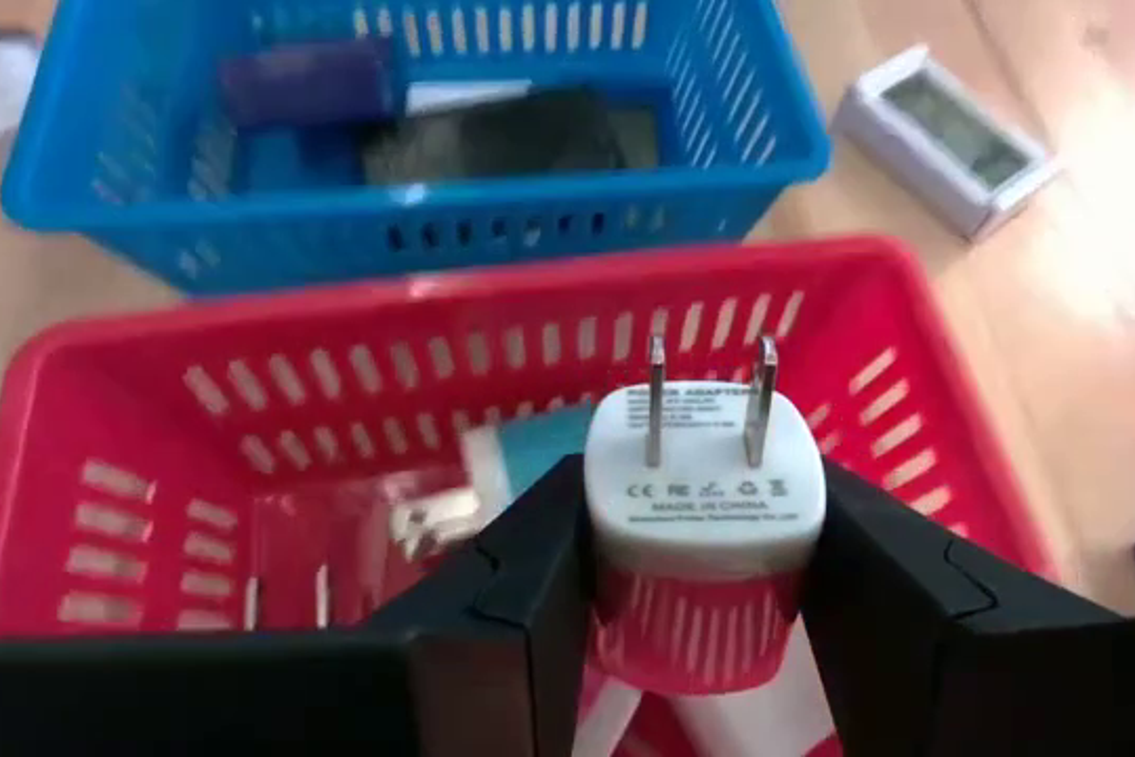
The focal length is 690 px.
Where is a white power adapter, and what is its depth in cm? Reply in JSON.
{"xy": [703, 495], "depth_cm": 8.5}
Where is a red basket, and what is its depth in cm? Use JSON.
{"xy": [158, 421], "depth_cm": 12.5}
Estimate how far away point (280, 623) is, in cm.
14.2
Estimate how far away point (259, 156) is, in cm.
19.2
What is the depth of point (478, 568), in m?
0.068
